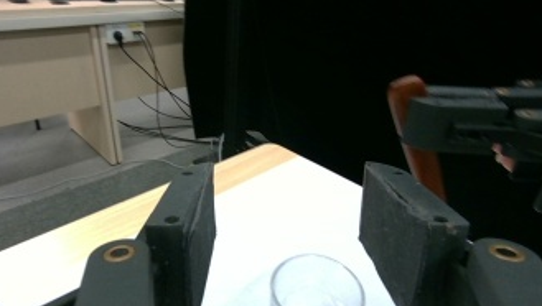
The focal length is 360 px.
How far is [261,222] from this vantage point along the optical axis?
1.542 feet

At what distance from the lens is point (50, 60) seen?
4.525ft

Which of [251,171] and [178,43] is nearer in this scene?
[251,171]

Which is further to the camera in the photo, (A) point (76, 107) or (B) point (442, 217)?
(A) point (76, 107)

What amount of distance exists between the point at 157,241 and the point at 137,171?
1.786 m

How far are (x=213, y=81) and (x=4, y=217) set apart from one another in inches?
40.29

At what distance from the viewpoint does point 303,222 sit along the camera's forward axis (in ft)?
1.568

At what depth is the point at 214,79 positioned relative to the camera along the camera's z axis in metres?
1.615

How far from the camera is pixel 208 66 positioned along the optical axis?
62.10 inches

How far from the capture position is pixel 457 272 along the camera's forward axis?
0.070 m

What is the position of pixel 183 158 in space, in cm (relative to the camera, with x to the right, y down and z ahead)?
(-46.5, 3.1, 188.6)

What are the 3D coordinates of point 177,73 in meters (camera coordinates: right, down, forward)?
(-0.479, -0.405, 1.814)

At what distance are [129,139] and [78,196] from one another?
1.856ft

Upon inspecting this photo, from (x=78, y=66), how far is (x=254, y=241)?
1379mm

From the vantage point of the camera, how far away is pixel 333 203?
20.51 inches

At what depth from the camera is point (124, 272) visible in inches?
2.39

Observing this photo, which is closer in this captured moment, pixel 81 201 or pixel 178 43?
pixel 81 201

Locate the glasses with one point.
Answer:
(315,296)
